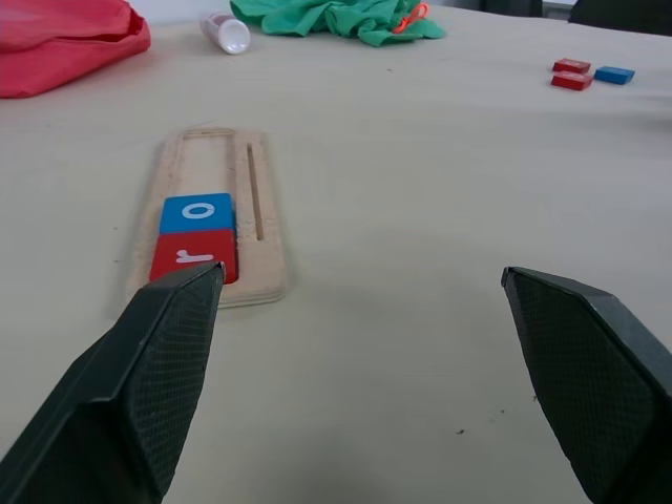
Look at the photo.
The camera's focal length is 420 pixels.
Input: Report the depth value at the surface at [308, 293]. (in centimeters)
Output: 16.3
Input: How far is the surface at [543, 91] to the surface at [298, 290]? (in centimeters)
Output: 34.5
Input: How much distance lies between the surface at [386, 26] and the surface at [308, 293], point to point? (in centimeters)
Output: 49.0
